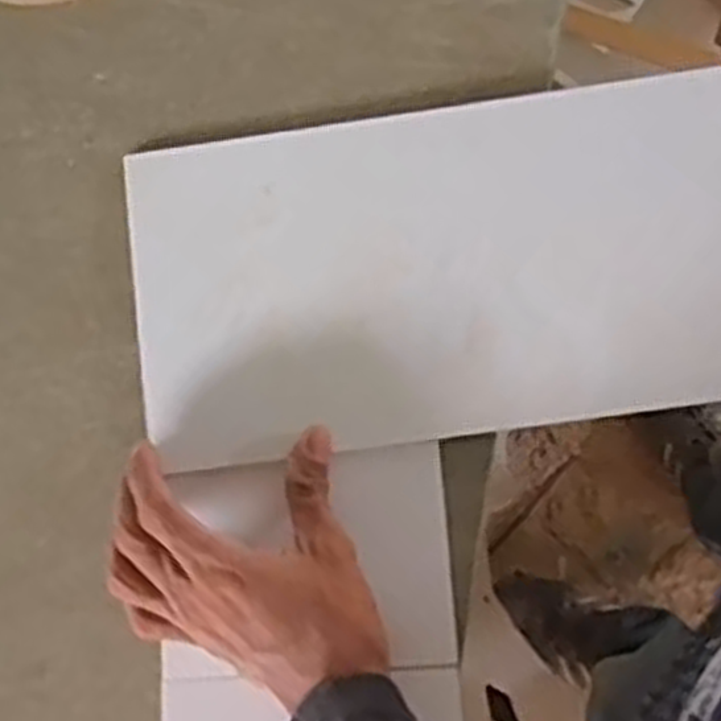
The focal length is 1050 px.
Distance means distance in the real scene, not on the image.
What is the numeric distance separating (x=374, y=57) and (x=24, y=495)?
1.011 feet

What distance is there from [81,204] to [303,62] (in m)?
0.149

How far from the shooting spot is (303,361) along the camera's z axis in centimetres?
55.9

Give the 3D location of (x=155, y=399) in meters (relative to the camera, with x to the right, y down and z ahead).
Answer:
(-0.108, 0.020, 0.553)

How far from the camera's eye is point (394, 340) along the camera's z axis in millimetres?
561

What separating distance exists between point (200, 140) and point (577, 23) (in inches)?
22.84

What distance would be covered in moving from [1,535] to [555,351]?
0.308 metres

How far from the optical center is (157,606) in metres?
0.511

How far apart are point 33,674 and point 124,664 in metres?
0.047

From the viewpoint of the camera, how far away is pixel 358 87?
0.586 m

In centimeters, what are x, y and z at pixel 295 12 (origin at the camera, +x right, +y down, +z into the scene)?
(-3.8, -20.0, 59.2)

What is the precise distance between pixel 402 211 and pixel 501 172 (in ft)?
0.186

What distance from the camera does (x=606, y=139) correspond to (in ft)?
1.855

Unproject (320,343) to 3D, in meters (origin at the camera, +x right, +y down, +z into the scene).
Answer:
(-0.022, -0.009, 0.561)

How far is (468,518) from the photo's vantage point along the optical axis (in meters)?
0.555

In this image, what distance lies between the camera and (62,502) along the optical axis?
1.859 ft

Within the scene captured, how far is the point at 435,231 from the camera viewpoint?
21.99 inches

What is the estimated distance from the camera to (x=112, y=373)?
0.568 meters
